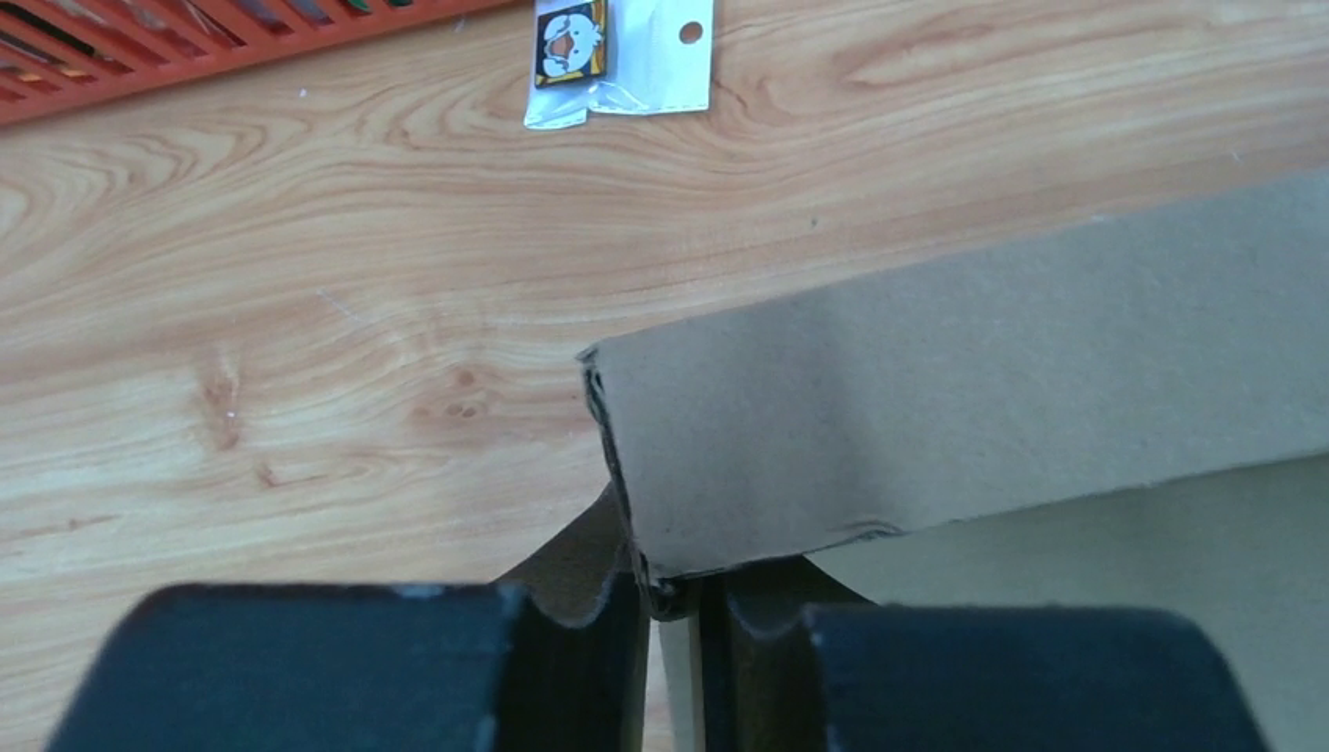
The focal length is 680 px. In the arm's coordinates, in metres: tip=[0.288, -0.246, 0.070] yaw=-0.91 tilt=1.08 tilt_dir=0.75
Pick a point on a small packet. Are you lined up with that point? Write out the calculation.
Small packet: at (621, 47)
Spot straight below the gripper: (670, 461)
Offset right in the picture ≈ -0.025 m
Offset up in the picture ≈ 0.139 m
Picture right, in the arm's axes = (cos(yaw), sin(yaw)) = (cos(-0.91), sin(-0.91)) = (0.614, -0.790)
Picture up, in the arm's axes = (-sin(yaw), cos(yaw)) = (0.790, 0.614)
Move = offset right * picture right + offset up * picture up = -0.025 * (0.614, -0.790) + 0.139 * (0.790, 0.614) = (0.094, 0.105) m
New position = tip + move = (0.288, -0.246) + (0.094, 0.105) = (0.382, -0.141) m
Distance to move = sqrt(0.094^2 + 0.105^2) = 0.141 m
Lined up (within 0.02 m)? 0.141 >= 0.02, so no
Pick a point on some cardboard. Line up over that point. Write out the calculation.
Cardboard: at (1091, 361)
Spot straight below the gripper: (670, 461)
Offset right in the picture ≈ 0.059 m
Offset up in the picture ≈ 0.007 m
Picture right, in the arm's axes = (cos(yaw), sin(yaw)) = (cos(-0.91), sin(-0.91)) = (0.614, -0.790)
Picture up, in the arm's axes = (-sin(yaw), cos(yaw)) = (0.790, 0.614)
Move = offset right * picture right + offset up * picture up = 0.059 * (0.614, -0.790) + 0.007 * (0.790, 0.614) = (0.042, -0.042) m
New position = tip + move = (0.288, -0.246) + (0.042, -0.042) = (0.330, -0.288) m
Distance to move = sqrt(0.042^2 + (-0.042)^2) = 0.059 m
Lined up before moving (within 0.02 m)? 0.059 >= 0.02, so no
